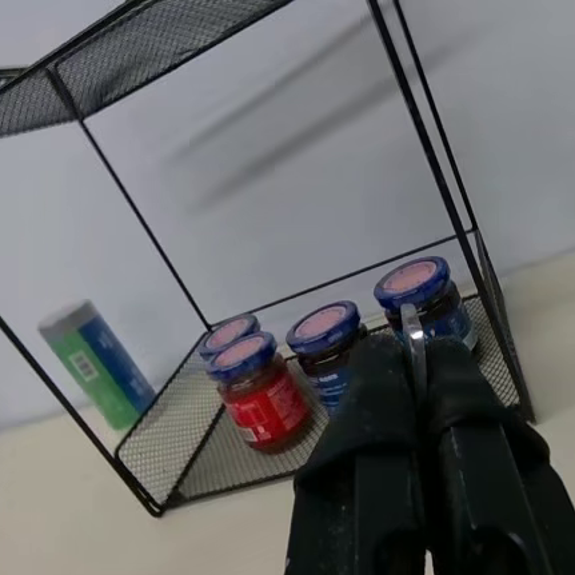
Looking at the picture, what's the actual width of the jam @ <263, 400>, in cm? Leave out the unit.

5.5

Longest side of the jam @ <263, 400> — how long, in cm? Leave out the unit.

8.7

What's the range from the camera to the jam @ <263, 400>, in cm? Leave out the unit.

38.7

